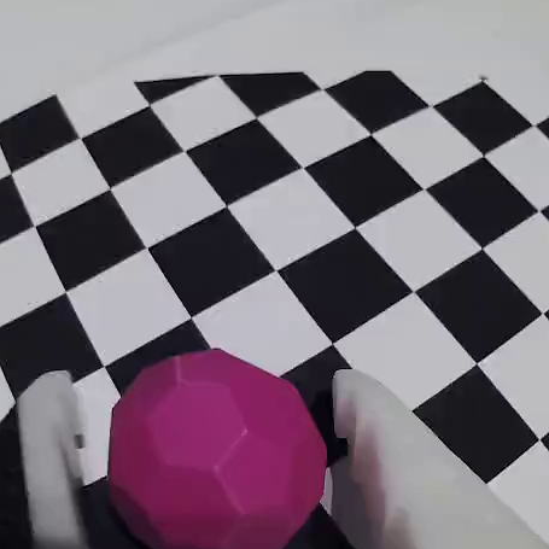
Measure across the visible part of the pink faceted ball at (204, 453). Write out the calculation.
Physical size ~ 3.2 cm
Endpoints: (124, 395), (301, 524)
Apparent size = sqrt((301 - 124)**2 + (524 - 395)**2) = 219 px
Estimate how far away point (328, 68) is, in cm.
17.0
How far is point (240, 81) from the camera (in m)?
0.17
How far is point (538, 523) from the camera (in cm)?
10.4
